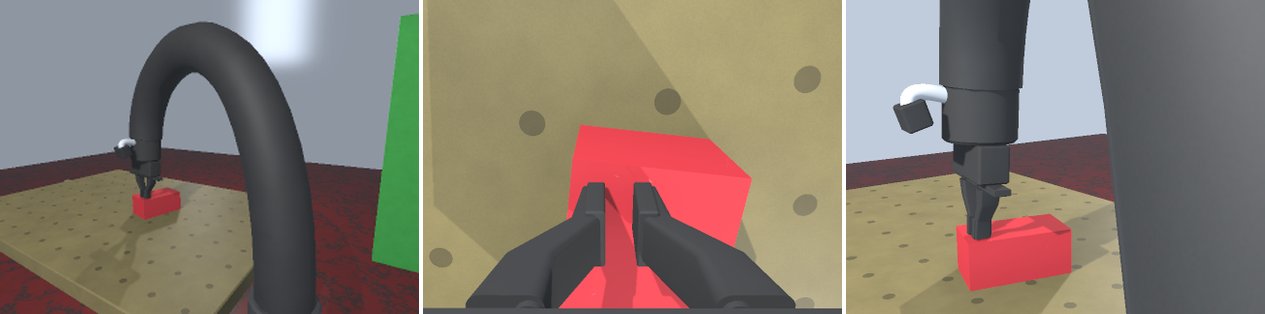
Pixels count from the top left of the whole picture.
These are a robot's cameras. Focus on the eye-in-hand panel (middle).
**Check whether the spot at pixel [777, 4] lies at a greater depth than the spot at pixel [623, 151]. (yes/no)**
Yes.

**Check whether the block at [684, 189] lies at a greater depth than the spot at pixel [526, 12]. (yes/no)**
No.

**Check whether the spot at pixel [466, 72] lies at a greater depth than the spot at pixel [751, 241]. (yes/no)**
No.

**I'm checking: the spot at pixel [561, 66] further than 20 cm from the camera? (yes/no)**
No.

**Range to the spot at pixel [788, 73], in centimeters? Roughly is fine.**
16

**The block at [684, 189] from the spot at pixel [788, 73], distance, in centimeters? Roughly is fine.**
8

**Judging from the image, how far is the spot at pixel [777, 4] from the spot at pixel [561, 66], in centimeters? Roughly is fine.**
9

